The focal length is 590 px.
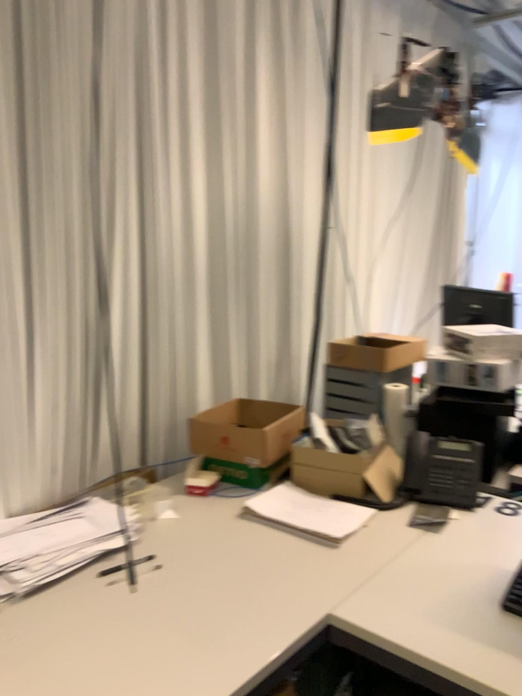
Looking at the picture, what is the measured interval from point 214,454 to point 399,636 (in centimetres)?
86

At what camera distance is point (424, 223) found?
12.8ft

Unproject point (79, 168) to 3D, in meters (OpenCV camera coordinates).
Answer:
(-0.53, -0.52, 1.71)

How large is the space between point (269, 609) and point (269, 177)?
5.77 ft

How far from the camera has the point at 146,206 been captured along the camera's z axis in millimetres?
1971

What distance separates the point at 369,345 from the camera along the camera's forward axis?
7.77ft

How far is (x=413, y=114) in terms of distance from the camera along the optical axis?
78.7 inches

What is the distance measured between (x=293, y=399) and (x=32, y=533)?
5.00 feet

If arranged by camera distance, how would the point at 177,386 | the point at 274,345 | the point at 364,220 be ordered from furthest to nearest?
the point at 364,220 → the point at 274,345 → the point at 177,386

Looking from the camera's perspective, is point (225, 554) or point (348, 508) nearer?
point (225, 554)

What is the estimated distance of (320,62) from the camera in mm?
2650

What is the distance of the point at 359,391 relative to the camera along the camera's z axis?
2365 mm

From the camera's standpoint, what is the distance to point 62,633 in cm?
113

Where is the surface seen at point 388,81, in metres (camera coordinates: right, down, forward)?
(0.53, -1.10, 2.44)

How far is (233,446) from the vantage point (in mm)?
1812

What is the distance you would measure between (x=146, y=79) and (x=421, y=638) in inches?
69.3

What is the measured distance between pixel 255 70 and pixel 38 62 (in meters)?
0.98

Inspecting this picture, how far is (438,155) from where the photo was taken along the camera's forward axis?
3.84m

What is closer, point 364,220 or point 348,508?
point 348,508

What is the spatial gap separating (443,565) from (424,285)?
9.57 ft

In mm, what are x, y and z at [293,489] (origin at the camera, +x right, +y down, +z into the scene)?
(95, 434, 1773)

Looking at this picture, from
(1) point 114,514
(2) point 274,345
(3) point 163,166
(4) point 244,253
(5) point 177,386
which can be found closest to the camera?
(1) point 114,514
